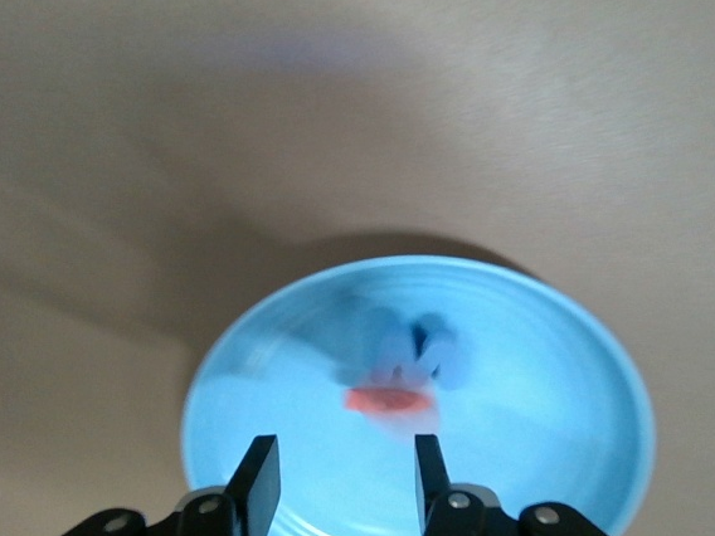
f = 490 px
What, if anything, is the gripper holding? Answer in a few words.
Nothing, as far as I can see

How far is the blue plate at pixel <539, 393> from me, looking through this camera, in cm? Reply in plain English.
In this image, the depth of the blue plate at pixel <539, 393> is roughly 20.8 centimeters.

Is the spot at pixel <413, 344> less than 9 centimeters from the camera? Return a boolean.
False

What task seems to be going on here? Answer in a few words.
Probably moving a small item to or from a plate

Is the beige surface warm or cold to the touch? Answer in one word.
Can't tell: a photo doesn't show temperature.

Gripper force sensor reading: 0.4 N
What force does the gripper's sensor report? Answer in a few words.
0.4 N

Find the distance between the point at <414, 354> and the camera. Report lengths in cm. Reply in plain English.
Seen from the camera, the point at <414, 354> lies at a depth of 19.8 centimeters.

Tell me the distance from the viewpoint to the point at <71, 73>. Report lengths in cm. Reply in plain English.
The camera sees the point at <71, 73> at a depth of 18.0 centimeters.

